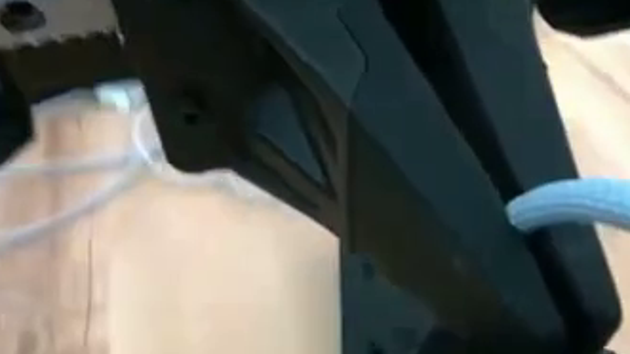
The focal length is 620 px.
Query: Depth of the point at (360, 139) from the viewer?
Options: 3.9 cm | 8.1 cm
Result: 8.1 cm
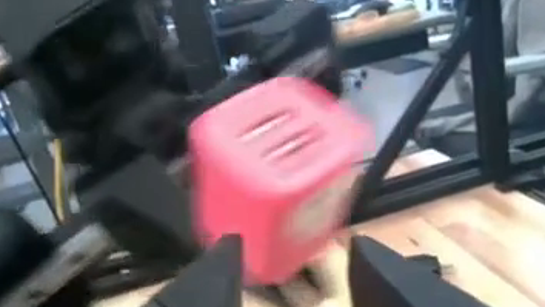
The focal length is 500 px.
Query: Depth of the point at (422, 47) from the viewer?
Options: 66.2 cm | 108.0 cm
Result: 108.0 cm
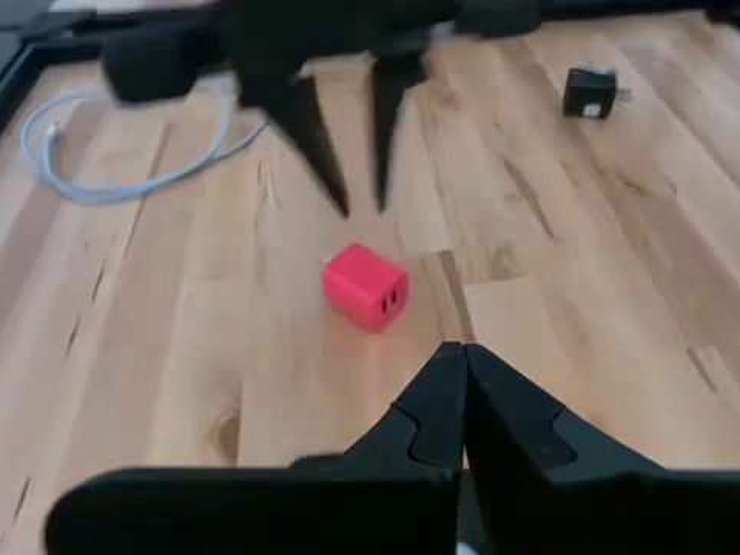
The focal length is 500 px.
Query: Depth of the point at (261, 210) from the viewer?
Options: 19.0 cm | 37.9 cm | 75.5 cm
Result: 37.9 cm
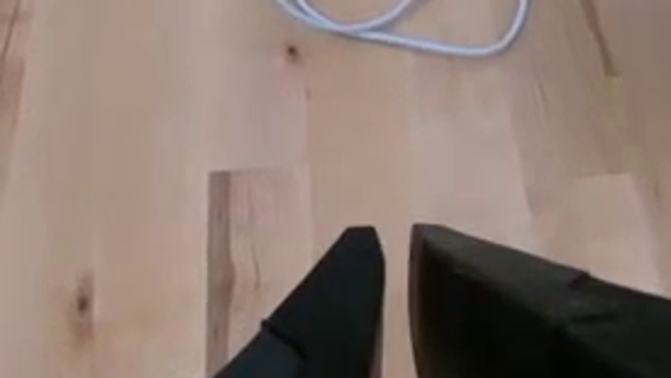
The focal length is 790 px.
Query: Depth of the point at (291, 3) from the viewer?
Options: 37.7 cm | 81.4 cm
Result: 37.7 cm
